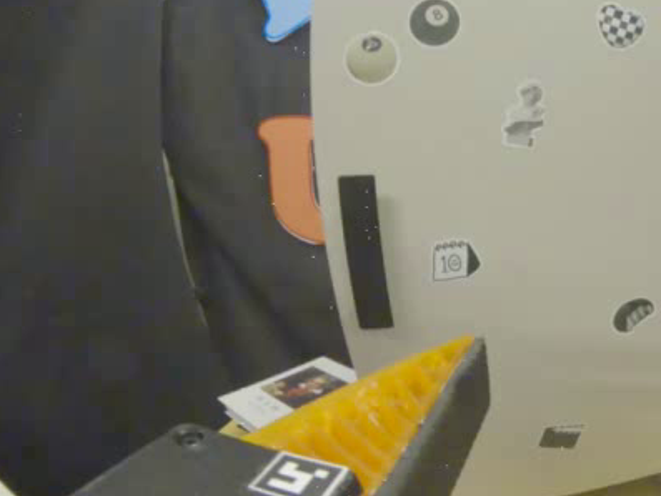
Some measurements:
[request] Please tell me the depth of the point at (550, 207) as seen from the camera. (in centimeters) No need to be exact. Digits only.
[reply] 46
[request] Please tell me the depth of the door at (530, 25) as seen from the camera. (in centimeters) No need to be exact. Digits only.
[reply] 42
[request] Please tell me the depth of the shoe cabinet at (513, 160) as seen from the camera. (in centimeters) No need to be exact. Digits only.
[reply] 45
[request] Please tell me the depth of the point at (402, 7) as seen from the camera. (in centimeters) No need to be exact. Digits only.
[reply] 43
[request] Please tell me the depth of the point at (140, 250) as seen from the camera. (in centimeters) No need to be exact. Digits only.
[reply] 128
